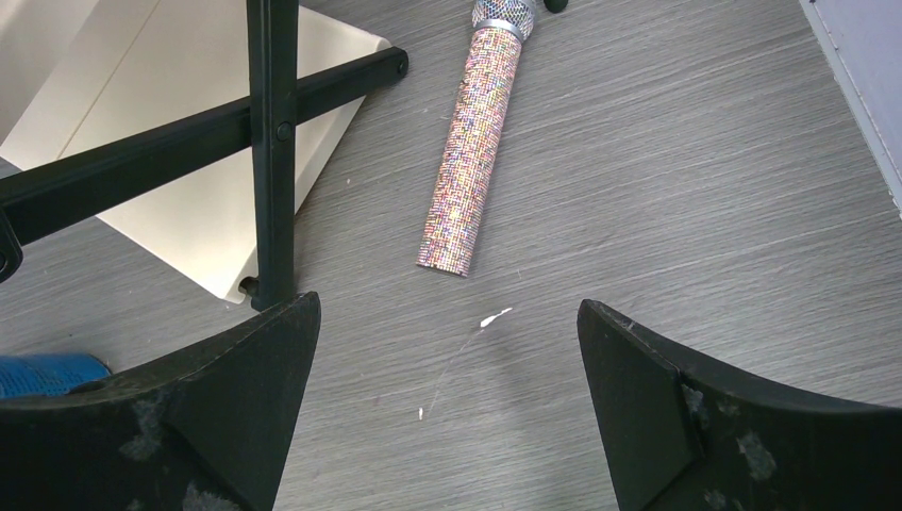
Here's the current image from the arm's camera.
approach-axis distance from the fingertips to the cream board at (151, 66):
31 cm.
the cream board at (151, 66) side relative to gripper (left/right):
Left.
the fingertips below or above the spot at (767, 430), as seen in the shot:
Above.
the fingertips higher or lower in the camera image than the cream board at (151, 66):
Lower.
